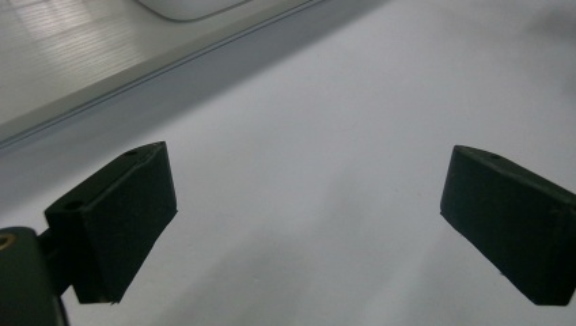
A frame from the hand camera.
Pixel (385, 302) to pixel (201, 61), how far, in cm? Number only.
19.7

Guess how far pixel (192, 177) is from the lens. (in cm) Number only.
16.0

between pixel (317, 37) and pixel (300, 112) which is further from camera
pixel (317, 37)

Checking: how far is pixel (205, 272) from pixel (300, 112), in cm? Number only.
11.4

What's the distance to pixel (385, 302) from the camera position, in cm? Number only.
12.8

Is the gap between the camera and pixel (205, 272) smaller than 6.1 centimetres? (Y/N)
N.

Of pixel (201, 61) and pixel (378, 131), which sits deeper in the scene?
pixel (201, 61)

